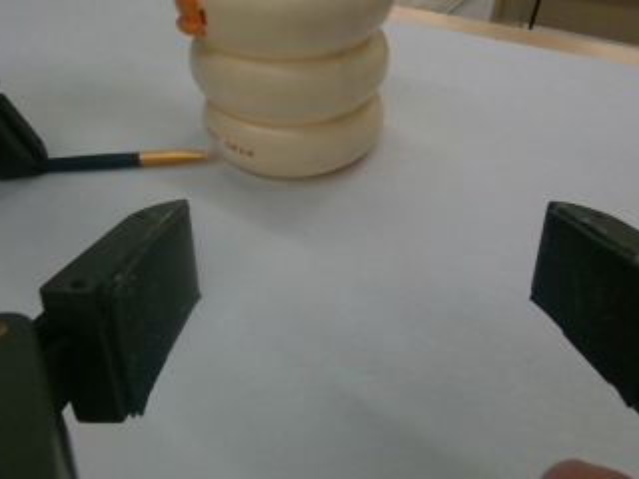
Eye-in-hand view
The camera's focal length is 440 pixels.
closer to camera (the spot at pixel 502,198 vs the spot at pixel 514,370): the spot at pixel 514,370
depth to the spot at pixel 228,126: 220 millimeters
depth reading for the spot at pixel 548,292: 97 millimeters
